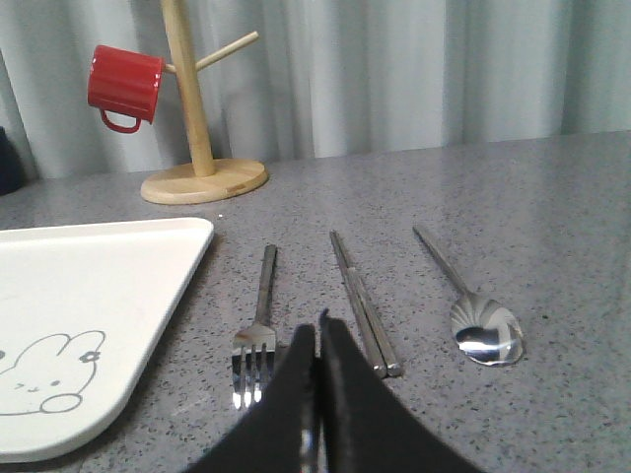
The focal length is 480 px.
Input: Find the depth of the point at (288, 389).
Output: 8.3 centimetres
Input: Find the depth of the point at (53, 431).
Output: 23.1 centimetres
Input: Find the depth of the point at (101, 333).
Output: 30.6 centimetres
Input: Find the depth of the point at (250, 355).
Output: 25.6 centimetres
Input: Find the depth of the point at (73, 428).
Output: 21.5 centimetres
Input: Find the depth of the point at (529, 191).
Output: 47.5 centimetres
